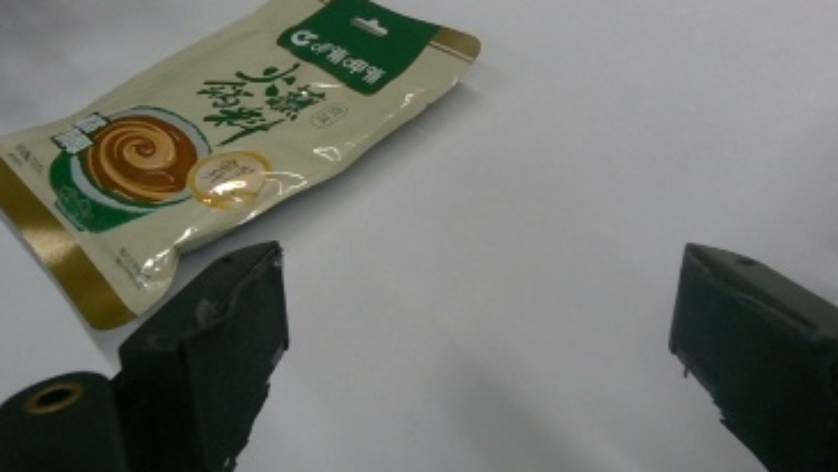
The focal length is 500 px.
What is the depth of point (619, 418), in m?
0.149
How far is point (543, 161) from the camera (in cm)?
20.7
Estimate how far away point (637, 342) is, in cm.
16.2
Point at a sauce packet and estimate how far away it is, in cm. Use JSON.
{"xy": [214, 140], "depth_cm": 19.3}
